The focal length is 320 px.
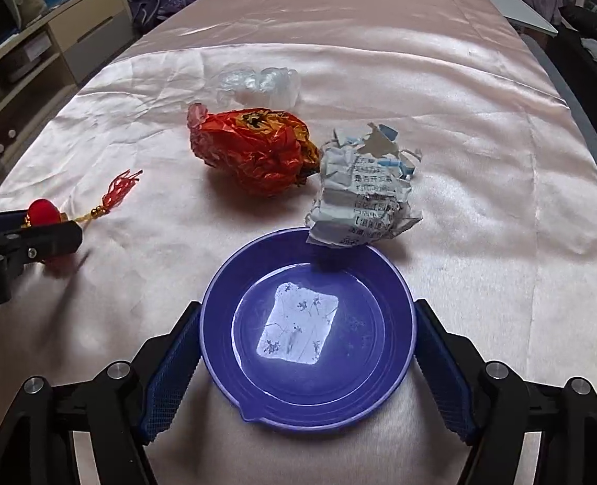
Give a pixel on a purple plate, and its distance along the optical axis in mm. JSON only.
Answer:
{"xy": [222, 293], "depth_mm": 119}

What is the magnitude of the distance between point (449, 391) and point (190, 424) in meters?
0.10

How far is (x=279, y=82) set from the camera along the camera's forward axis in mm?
181

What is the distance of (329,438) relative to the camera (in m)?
0.11

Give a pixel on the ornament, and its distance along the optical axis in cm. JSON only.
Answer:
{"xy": [43, 211], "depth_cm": 14.7}

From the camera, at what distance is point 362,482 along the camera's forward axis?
9.4 cm

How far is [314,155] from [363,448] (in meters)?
0.13

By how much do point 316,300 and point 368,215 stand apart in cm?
3.9

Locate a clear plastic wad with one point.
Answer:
[261, 82]

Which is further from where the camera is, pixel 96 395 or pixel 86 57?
pixel 86 57

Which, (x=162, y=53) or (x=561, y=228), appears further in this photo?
(x=162, y=53)

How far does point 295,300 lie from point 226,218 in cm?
6.5

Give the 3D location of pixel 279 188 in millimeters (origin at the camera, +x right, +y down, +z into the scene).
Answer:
(-9, -25, 151)

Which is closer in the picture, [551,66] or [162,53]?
[162,53]

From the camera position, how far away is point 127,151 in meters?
0.21

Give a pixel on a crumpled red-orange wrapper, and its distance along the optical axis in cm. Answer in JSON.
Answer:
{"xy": [252, 147], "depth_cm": 13.5}

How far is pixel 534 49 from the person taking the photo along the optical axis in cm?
101.6

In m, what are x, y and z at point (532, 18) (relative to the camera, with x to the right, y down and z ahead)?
(0.774, -0.727, 0.649)

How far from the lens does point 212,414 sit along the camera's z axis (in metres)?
0.12

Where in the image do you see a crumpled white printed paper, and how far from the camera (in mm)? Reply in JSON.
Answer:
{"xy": [360, 200], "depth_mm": 116}

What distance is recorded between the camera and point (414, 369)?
0.12m

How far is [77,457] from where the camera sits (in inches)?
3.99
